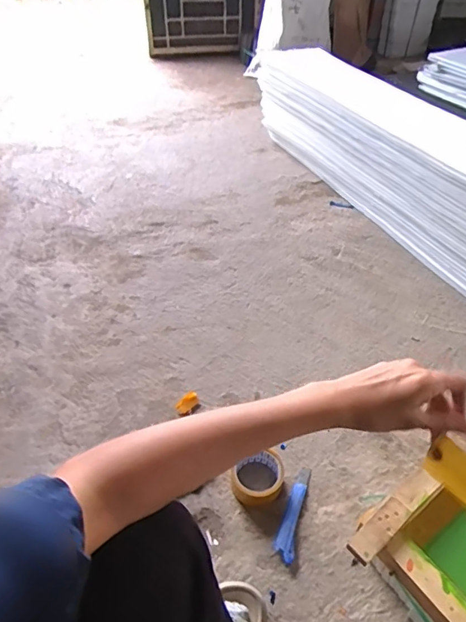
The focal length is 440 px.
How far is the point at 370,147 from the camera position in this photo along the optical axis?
124.0cm

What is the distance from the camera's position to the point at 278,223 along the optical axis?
137.2 centimetres

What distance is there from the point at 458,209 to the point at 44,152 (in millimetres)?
1460

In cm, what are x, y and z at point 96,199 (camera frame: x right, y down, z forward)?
(-44.0, -36.3, 144.1)

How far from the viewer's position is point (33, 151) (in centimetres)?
168.4

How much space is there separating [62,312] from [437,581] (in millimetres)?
920

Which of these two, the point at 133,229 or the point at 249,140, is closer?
the point at 133,229

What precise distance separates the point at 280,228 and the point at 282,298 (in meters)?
0.314

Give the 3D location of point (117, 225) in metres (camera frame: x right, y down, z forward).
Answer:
(-0.346, -0.254, 1.329)

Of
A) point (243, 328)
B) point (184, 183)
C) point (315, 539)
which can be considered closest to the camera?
point (315, 539)

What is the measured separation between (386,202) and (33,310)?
100.9 cm

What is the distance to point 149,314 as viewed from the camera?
1096 mm

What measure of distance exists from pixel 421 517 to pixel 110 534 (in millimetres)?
473

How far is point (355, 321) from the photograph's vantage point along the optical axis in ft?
3.530

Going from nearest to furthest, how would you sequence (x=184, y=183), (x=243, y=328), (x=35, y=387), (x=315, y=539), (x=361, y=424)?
(x=361, y=424) < (x=315, y=539) < (x=35, y=387) < (x=243, y=328) < (x=184, y=183)

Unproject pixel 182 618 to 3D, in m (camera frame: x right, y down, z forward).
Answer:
(-0.037, 0.226, 0.331)

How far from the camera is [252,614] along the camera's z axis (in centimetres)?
62.7

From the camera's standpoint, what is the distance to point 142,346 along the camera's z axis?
1.014 m

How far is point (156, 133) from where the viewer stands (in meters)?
1.808

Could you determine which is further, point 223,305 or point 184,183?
point 184,183

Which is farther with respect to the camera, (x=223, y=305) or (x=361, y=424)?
(x=223, y=305)

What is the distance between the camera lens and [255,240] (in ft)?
4.315

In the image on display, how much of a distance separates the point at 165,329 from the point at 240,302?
0.656 ft
